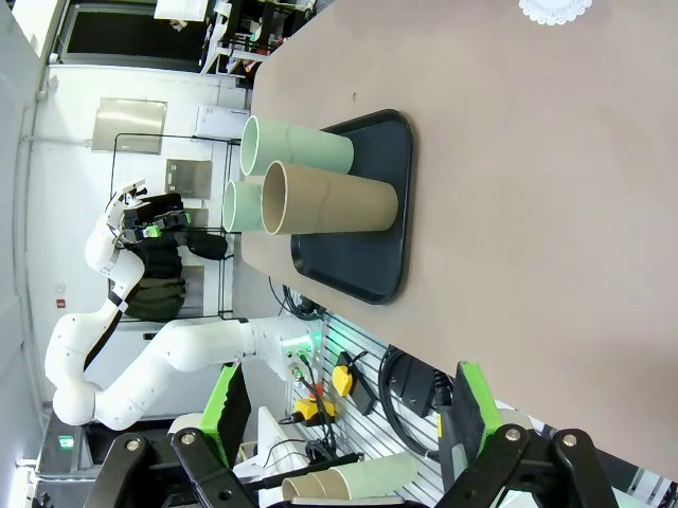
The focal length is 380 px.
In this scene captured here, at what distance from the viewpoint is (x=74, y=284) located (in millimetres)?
3577

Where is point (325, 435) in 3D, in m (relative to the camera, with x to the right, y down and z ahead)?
(-0.038, 0.426, 0.915)

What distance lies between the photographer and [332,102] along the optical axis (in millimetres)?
640

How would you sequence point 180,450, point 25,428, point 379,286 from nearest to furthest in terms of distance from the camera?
1. point 180,450
2. point 379,286
3. point 25,428

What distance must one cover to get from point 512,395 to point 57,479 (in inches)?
160.63

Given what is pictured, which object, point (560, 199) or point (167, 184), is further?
point (167, 184)

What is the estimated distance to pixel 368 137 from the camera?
53.9cm

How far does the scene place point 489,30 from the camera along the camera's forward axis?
0.34 m

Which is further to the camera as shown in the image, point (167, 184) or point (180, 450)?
point (167, 184)

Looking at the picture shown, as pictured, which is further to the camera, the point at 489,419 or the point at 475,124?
the point at 475,124

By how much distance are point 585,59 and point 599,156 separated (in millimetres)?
90

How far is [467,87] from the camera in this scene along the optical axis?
0.38 metres

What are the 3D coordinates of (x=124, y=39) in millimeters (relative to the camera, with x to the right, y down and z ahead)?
(-2507, -2644, 3403)

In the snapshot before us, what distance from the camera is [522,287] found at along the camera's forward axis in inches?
13.09

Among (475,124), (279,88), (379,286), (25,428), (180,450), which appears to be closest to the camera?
(180,450)

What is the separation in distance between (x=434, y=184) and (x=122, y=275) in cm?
83.4

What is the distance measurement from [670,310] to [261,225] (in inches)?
22.68

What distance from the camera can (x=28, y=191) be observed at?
310.3cm

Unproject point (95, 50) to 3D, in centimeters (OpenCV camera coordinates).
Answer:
(-279.9, -248.5, 325.5)

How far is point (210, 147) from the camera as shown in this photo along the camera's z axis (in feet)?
13.32

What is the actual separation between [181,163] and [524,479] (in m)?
4.43

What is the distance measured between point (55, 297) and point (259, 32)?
3487mm

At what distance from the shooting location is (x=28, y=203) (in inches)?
123.33
